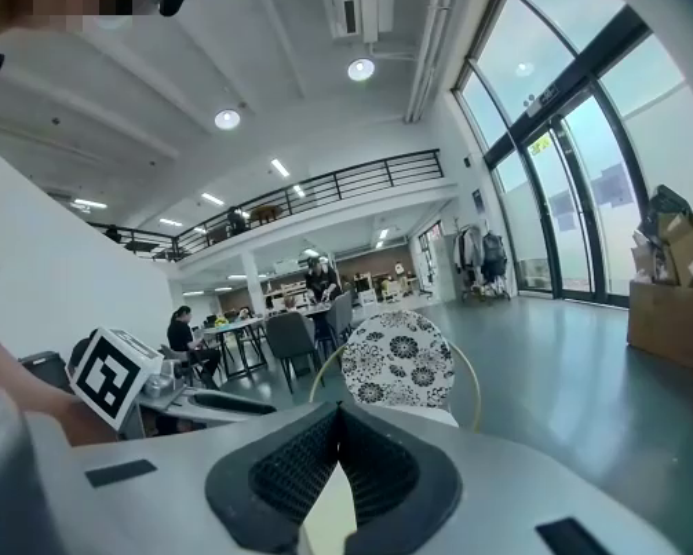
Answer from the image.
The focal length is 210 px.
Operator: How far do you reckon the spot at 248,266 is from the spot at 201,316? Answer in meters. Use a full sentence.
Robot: The 3D distance between the spot at 248,266 and the spot at 201,316 comes to 3.36 m.
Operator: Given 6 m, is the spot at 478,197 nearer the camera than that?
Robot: yes
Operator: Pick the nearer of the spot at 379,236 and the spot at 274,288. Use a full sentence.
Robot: Checking the spot at 379,236 against the spot at 274,288, the one with less depth is the spot at 274,288.
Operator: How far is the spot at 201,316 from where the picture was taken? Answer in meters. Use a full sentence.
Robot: The photo places the spot at 201,316 at a depth of 6.21 m.
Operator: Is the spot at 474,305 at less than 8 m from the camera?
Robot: yes
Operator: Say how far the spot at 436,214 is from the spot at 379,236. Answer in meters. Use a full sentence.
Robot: Measured point to point, the spot at 436,214 and the spot at 379,236 are 1.77 m apart.
